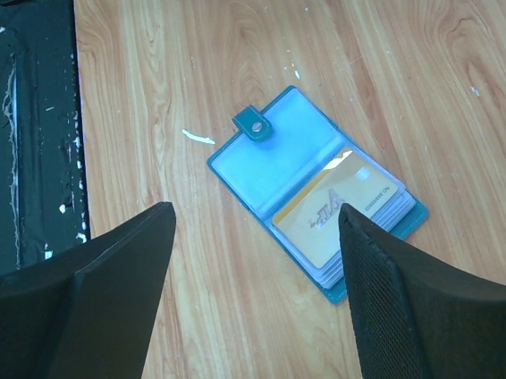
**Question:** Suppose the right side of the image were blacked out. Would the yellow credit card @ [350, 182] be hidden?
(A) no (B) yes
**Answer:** (B)

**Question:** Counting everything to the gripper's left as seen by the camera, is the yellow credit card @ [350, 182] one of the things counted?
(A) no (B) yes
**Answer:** (A)

